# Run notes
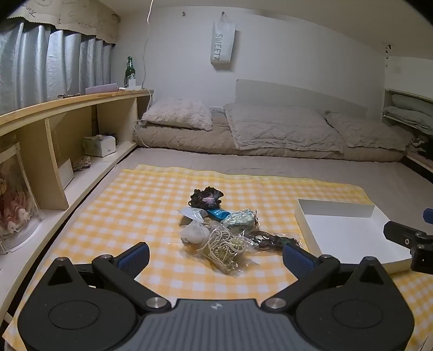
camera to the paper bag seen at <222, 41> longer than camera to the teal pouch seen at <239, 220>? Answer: Yes
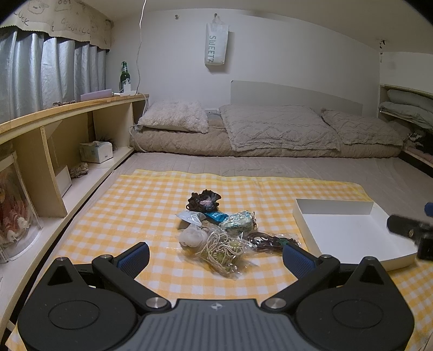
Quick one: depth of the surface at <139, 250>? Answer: 124 mm
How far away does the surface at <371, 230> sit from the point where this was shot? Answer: 474 mm
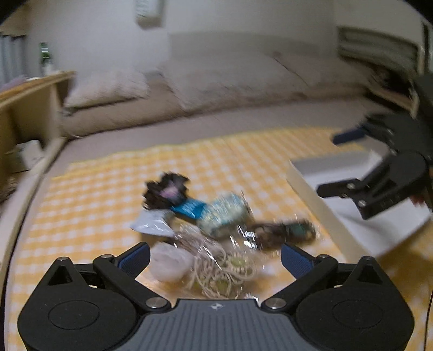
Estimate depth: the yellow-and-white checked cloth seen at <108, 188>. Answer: 422 mm
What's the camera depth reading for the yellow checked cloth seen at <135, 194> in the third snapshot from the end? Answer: 584 mm
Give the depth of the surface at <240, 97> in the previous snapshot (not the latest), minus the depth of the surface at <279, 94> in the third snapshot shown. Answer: 358 mm
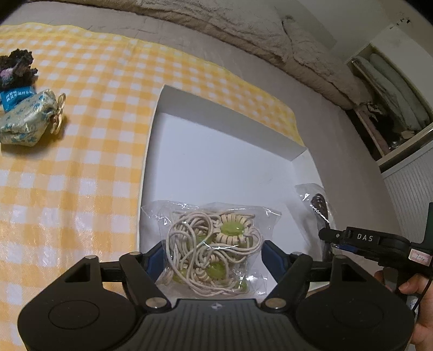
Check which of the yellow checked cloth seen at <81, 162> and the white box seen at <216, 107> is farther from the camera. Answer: The white box
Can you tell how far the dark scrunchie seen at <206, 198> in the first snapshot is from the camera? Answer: 546 mm
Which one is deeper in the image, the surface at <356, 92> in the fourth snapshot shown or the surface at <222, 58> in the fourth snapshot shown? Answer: The surface at <356, 92> in the fourth snapshot shown
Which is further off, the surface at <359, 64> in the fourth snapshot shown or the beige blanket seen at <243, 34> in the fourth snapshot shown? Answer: The surface at <359, 64> in the fourth snapshot shown
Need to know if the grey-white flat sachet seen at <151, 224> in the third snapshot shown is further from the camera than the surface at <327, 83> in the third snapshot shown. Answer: No
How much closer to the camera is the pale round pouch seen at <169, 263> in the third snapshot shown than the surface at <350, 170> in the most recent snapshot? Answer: 416 mm
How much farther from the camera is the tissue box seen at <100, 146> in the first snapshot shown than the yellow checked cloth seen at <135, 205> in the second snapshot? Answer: 200 mm
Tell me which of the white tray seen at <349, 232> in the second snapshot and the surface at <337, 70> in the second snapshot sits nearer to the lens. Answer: The white tray seen at <349, 232> in the second snapshot
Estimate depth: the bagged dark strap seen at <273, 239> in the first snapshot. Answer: 443 mm
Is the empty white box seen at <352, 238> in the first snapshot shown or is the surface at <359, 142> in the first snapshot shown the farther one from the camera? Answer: The surface at <359, 142> in the first snapshot shown
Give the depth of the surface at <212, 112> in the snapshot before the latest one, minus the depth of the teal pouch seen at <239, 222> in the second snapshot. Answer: 359 mm
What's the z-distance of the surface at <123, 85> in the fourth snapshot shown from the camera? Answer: 269 mm
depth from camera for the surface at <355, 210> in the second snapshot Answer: 548 mm
